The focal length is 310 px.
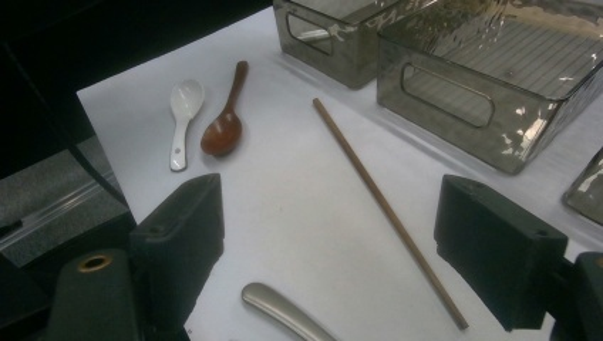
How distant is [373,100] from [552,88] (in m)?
0.175

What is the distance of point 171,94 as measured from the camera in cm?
36.7

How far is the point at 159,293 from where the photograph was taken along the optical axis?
65mm

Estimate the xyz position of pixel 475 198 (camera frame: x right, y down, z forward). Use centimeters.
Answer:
(4.7, 0.7, 8.2)

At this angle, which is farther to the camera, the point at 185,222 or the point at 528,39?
the point at 528,39

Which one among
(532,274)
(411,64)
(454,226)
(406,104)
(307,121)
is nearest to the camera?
(532,274)

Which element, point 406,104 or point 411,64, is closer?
point 411,64

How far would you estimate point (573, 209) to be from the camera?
0.222m

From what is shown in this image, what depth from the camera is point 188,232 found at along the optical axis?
7.2 cm

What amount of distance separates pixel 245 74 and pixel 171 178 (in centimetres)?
17.4

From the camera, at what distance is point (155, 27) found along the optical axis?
0.904 meters

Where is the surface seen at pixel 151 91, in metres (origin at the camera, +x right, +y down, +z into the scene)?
(-0.199, -0.105, 0.409)

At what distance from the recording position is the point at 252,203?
0.879 ft

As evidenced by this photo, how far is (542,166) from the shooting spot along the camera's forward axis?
25.0 centimetres

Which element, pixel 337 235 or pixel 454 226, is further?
pixel 337 235

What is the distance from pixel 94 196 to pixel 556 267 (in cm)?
146.6

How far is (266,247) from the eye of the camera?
0.238 metres

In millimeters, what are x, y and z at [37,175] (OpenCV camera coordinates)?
(-1170, 21, 1361)

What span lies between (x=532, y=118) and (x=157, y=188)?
312mm

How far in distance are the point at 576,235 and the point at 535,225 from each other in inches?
7.78

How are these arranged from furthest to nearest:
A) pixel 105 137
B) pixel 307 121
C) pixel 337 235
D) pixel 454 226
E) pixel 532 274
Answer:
1. pixel 105 137
2. pixel 307 121
3. pixel 337 235
4. pixel 454 226
5. pixel 532 274

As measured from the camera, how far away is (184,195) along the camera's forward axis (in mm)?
81

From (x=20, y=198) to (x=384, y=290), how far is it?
1.639m
